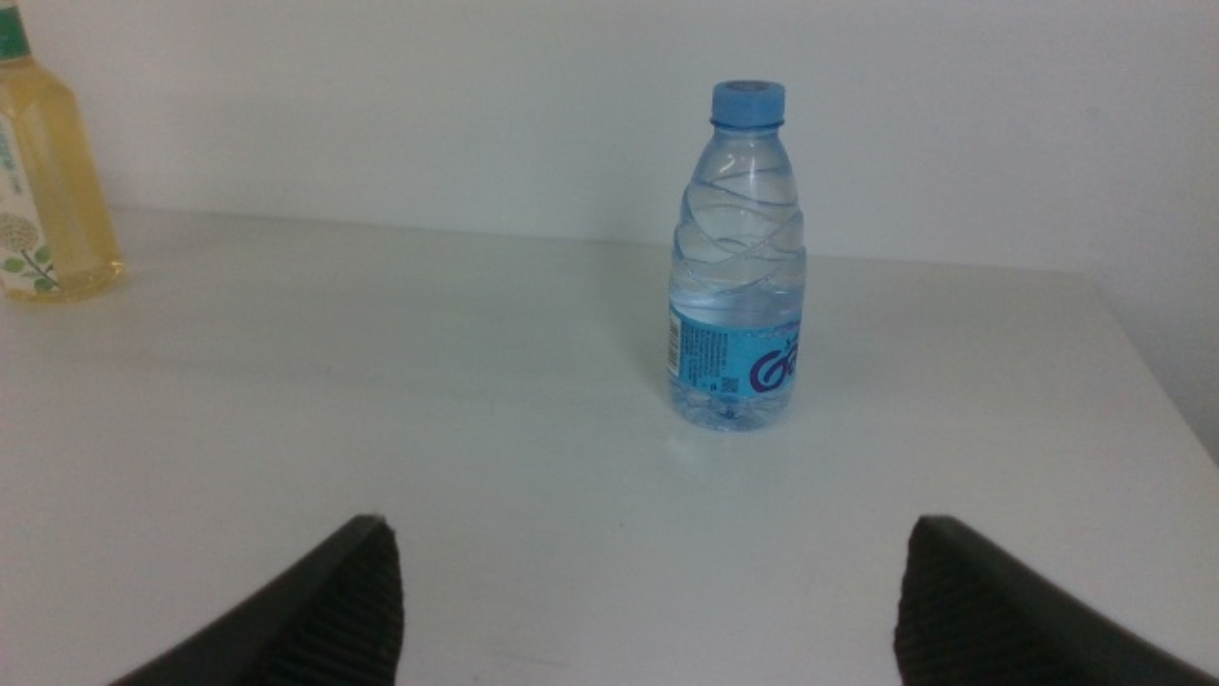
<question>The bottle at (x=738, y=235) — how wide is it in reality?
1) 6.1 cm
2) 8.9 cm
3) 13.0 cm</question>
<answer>1) 6.1 cm</answer>
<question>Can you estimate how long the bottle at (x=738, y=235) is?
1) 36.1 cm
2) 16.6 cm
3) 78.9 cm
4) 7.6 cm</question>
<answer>2) 16.6 cm</answer>
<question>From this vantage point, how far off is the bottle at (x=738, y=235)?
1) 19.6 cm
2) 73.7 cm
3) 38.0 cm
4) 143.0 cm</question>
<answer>3) 38.0 cm</answer>
